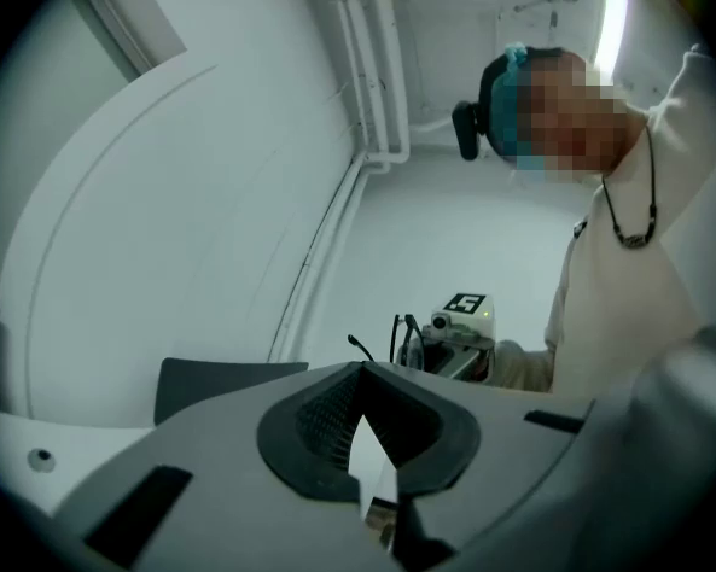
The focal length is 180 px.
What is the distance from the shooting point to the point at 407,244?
127.6 cm

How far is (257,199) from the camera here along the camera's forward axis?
685 millimetres

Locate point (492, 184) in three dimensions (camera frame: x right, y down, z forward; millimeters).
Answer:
(1288, -965, 1355)

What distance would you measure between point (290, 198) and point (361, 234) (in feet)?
2.121

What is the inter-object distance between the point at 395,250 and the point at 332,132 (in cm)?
98.6

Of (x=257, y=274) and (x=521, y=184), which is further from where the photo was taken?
(x=521, y=184)

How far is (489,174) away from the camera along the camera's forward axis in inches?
55.36

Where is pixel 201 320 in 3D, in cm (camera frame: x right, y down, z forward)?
(-56.7, 13.2, 54.2)

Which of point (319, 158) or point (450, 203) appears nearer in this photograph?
point (319, 158)

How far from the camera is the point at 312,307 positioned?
1130mm

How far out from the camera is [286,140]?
727 mm

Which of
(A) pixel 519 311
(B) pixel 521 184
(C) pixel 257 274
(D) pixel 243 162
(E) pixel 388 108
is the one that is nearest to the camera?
(D) pixel 243 162

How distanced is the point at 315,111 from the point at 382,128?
0.596 meters

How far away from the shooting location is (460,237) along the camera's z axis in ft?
4.002

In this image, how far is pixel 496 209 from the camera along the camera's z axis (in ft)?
4.090

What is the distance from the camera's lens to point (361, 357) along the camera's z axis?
3.455 feet

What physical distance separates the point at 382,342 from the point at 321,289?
1.652 ft
